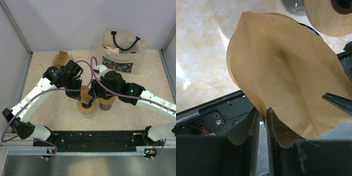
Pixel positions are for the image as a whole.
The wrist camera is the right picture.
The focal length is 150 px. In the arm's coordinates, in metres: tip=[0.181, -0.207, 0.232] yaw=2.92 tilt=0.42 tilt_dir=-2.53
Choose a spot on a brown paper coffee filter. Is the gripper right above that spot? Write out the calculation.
Brown paper coffee filter: pixel (290, 72)
Spot straight below the gripper: (234, 49)
Offset right in the picture ≈ 0.041 m
Offset up in the picture ≈ 0.025 m (measured parallel to the ground, though from here the point appears below the landing spot)
Picture right, in the arm's axes = (cos(yaw), sin(yaw)) = (cos(2.92), sin(2.92)) = (-0.976, 0.220)
Picture up, in the arm's axes = (-sin(yaw), cos(yaw)) = (-0.220, -0.976)
Move = offset right × picture right + offset up × picture up = 0.041 × (-0.976, 0.220) + 0.025 × (-0.220, -0.976) = (-0.046, -0.015) m
Target = tip + move = (0.181, -0.207) + (-0.046, -0.015) = (0.135, -0.222) m
Length of the move = √((-0.046)² + (-0.015)²) = 0.048 m
Lined up (within 0.02 m)? 0.048 ≥ 0.02, so no
